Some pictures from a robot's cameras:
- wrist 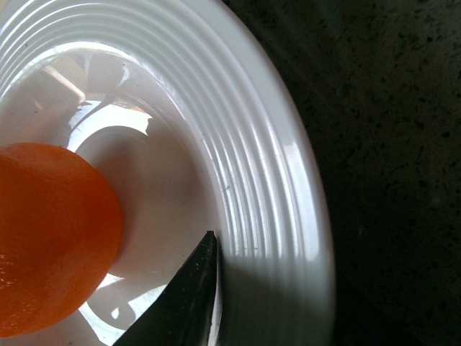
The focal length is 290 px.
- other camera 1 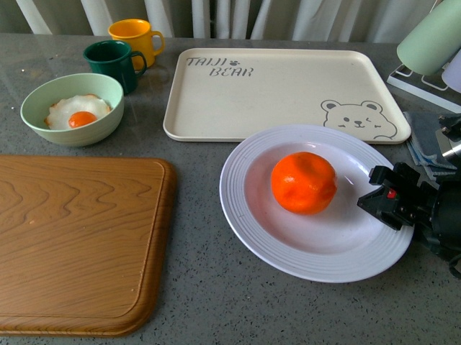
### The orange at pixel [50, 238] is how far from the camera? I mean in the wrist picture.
approx. 93 millimeters

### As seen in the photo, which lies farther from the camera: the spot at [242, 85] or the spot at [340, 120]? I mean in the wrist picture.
the spot at [340, 120]

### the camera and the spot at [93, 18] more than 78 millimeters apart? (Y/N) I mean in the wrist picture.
Y

